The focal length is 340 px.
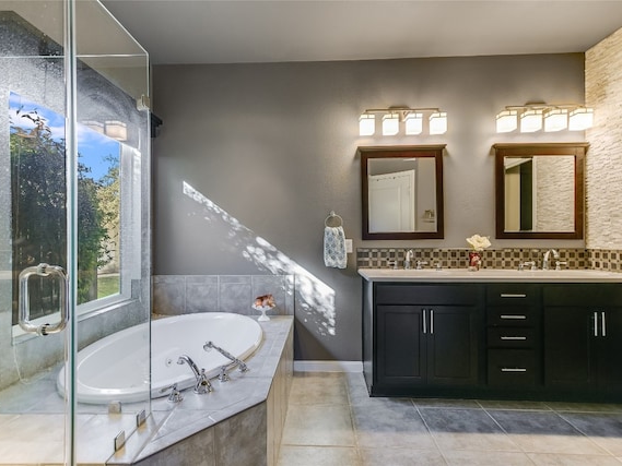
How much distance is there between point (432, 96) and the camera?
9.69 feet

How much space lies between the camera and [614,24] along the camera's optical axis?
2.52 m

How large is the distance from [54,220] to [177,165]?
1.74 meters

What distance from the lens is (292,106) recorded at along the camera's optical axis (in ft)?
9.77

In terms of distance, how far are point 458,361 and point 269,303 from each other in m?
1.49

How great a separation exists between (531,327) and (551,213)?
1.10m

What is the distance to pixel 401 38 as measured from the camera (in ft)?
8.68

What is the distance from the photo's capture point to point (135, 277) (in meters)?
1.78

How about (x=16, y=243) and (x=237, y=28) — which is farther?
(x=237, y=28)

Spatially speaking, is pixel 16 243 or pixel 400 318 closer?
pixel 16 243

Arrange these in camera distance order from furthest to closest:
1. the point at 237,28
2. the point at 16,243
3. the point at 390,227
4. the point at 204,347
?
the point at 390,227 > the point at 237,28 > the point at 204,347 > the point at 16,243

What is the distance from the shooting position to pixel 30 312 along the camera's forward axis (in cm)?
146

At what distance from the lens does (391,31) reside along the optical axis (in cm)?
254

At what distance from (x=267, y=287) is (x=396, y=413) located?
1397mm

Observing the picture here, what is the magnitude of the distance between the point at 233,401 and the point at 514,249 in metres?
2.60

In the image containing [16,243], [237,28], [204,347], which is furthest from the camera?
[237,28]

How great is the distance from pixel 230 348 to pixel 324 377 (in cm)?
87

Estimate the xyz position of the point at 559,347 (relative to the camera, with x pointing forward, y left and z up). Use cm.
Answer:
(235, -172, -80)

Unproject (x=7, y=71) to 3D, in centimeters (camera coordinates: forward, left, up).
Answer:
(157, 144, 77)

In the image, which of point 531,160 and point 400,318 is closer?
point 400,318

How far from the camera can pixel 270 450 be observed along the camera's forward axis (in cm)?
154

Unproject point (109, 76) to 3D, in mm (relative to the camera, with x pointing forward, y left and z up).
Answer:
(1860, 1124, 874)

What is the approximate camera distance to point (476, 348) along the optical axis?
2.38 m
